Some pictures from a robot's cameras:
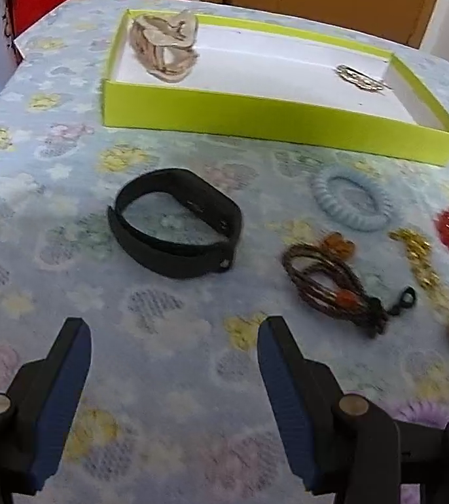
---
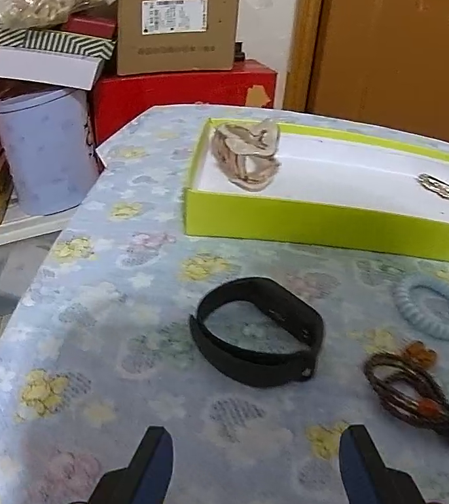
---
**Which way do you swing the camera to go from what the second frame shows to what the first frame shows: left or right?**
right

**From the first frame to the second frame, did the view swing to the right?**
no

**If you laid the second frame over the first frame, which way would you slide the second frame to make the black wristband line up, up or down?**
up

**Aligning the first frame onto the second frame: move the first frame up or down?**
down

